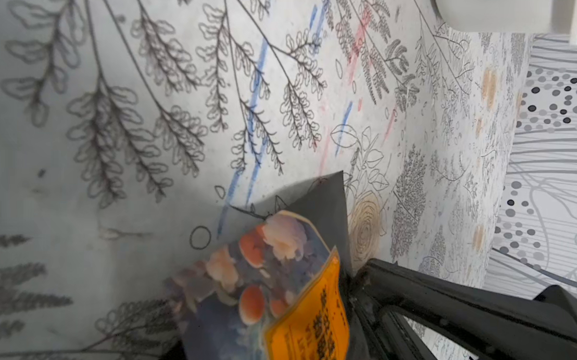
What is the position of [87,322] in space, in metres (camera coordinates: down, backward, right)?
(0.026, -0.068, -0.039)

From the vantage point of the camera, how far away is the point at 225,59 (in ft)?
0.280

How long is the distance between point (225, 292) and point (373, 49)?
4.36 inches

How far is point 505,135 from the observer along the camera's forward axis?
50.7cm

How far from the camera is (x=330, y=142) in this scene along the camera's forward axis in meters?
0.129

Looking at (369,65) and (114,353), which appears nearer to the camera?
(114,353)

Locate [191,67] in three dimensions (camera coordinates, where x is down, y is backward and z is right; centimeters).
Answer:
(-2.3, -7.8, -2.1)

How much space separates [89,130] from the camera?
6.3cm

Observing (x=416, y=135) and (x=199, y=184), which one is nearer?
(x=199, y=184)

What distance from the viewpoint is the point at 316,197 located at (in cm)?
12.2

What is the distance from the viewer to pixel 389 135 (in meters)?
0.171

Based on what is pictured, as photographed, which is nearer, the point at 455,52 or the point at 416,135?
the point at 416,135

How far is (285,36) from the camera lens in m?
0.101

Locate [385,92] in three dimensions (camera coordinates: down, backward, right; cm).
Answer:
(-3.7, -16.1, 4.4)

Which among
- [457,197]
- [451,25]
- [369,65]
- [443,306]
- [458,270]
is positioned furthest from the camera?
[458,270]

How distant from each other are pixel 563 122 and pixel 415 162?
0.587m

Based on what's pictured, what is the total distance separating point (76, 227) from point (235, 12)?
57 mm

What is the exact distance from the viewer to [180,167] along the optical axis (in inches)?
3.14

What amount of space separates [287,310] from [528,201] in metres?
0.676

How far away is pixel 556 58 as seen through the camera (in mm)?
648

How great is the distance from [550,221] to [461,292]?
600mm

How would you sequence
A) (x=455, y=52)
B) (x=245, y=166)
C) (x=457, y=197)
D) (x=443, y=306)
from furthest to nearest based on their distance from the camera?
(x=457, y=197) → (x=455, y=52) → (x=443, y=306) → (x=245, y=166)

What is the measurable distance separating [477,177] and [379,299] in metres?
0.300
